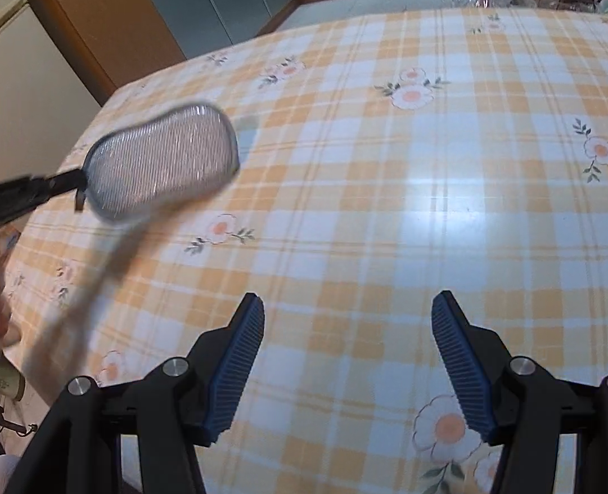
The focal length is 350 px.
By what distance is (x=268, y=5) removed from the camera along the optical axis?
5.034 feet

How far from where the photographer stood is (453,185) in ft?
0.742

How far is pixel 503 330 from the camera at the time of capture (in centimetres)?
16.8

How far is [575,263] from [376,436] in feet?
0.517

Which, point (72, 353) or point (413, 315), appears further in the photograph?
point (72, 353)

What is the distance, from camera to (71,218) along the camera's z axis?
42.5 cm

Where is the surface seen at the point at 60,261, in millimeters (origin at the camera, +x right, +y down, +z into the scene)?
(-332, 28, 384)

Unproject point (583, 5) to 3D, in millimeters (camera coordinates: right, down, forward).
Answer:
(949, -828, 674)

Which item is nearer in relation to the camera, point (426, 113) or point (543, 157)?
point (543, 157)

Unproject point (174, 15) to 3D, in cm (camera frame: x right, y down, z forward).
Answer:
(-54.7, -88.0, 107.1)

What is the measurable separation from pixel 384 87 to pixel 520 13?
24.1 cm

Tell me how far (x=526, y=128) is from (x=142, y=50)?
1160 mm

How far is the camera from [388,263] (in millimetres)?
218

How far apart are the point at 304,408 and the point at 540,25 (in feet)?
1.535

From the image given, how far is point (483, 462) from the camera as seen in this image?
138 millimetres

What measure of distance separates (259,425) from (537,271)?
195 millimetres

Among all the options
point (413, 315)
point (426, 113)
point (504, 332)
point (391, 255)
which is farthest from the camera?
point (426, 113)

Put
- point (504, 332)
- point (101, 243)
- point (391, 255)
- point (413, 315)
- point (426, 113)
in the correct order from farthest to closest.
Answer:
point (101, 243) > point (426, 113) > point (391, 255) > point (413, 315) > point (504, 332)

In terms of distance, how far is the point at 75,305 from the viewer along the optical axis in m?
0.324

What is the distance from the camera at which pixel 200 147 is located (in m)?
0.306

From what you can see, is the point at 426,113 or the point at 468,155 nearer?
the point at 468,155

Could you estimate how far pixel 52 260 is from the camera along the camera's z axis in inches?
15.53

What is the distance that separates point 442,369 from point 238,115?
335 mm
